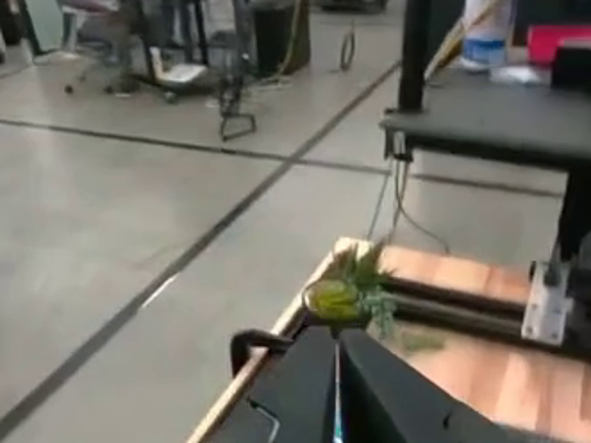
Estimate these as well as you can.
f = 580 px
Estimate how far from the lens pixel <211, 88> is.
4.58 m
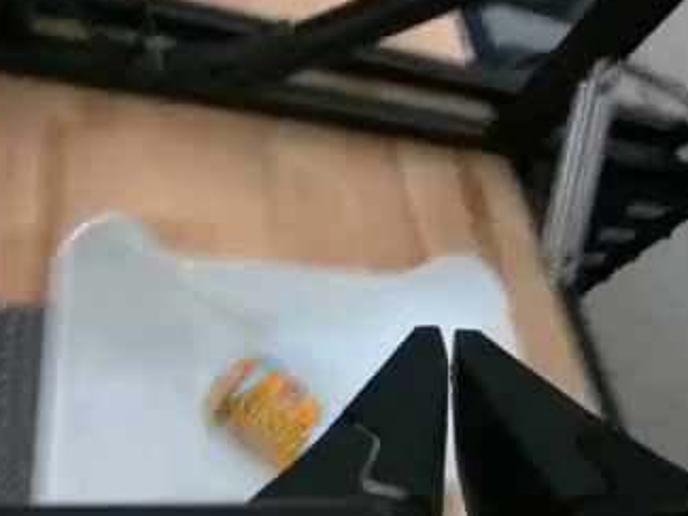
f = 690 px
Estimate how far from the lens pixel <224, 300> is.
0.31 m
